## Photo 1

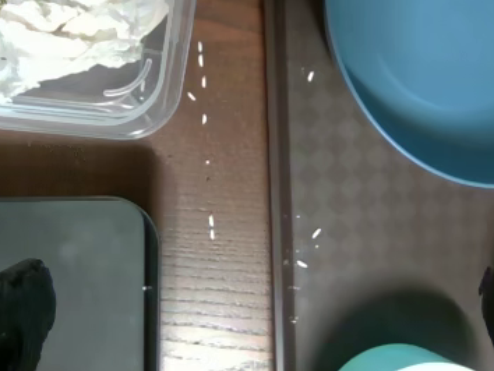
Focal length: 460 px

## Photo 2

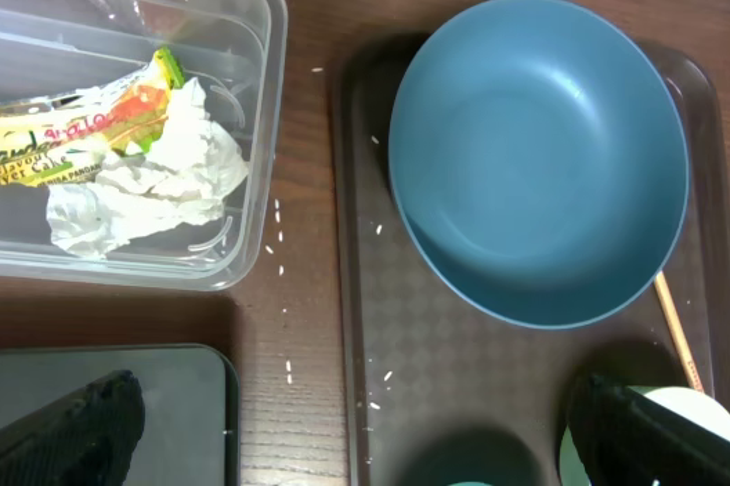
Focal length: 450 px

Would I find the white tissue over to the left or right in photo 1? left
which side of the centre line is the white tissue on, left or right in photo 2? left
